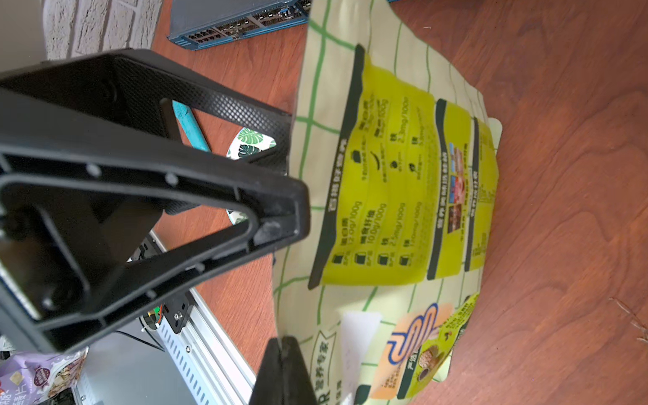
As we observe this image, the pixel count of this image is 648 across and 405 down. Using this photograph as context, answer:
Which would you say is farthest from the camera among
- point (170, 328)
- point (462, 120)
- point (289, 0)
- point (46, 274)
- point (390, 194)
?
point (170, 328)

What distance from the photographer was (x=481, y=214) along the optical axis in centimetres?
18.9

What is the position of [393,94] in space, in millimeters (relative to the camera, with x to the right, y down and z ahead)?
(27, -41, 119)

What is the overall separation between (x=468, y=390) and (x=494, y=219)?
0.130m

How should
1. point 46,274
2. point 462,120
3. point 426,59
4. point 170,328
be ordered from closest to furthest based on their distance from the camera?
point 46,274
point 426,59
point 462,120
point 170,328

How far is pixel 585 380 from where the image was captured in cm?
21.9

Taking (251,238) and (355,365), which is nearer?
(251,238)

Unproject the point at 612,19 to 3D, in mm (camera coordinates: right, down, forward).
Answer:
(187, -112, 211)

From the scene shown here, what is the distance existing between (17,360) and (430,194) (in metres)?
0.844

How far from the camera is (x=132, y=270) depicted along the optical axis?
86 millimetres

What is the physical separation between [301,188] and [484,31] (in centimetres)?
24.7

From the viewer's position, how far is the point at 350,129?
3.92 inches

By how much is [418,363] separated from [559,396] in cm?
14.3

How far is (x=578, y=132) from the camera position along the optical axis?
22.0cm

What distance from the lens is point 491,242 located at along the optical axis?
0.798 feet

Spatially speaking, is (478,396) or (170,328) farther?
(170,328)

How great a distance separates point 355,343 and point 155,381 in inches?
21.38

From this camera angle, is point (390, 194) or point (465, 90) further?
point (465, 90)

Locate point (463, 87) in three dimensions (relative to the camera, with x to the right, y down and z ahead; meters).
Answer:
(0.076, -0.060, 0.168)

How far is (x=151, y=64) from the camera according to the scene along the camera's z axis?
9.9 cm

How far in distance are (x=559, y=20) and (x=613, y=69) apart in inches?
1.85

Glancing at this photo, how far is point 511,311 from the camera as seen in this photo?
0.779 feet

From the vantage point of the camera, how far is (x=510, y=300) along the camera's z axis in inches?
9.36
